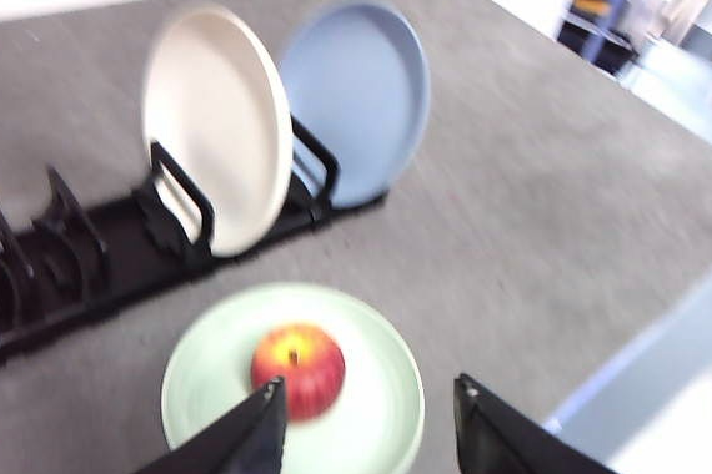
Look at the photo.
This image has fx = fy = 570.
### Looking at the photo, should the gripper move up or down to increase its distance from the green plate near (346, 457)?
up

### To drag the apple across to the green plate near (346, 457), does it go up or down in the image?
down

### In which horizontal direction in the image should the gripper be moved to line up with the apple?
left

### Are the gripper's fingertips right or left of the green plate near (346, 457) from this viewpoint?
right

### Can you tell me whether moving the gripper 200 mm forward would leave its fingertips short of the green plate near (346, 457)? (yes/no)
yes

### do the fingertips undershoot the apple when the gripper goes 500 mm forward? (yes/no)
no

